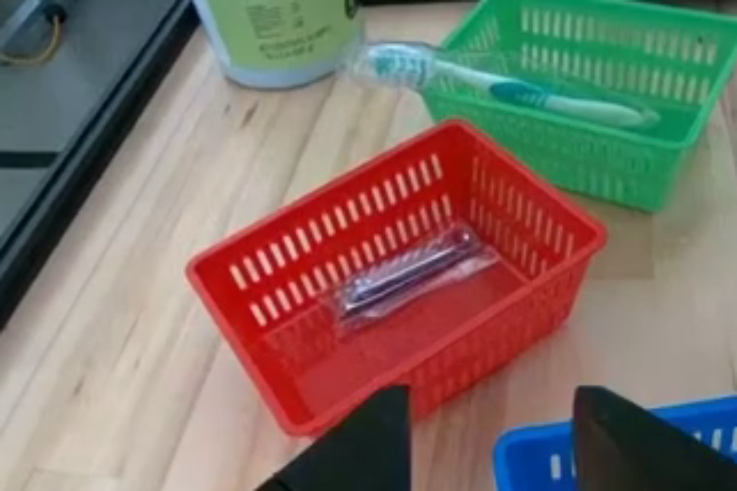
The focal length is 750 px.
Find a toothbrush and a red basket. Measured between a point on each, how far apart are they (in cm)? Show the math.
Toothbrush: at (492, 88), depth ≈ 39.0 cm
Red basket: at (297, 338), depth ≈ 36.1 cm
Offset across the image ≈ 16.2 cm
Depth offset = 39.0 - 36.1 = 2.9 cm
Total distance = sqrt(offset across the image^2 + depth offset^2) = sqrt(16.2^2 + 2.9^2) = 16.5 cm
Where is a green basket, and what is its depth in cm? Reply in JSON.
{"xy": [676, 47], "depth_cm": 41.3}
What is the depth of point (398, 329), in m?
0.357
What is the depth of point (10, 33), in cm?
244.8
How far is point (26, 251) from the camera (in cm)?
41.6
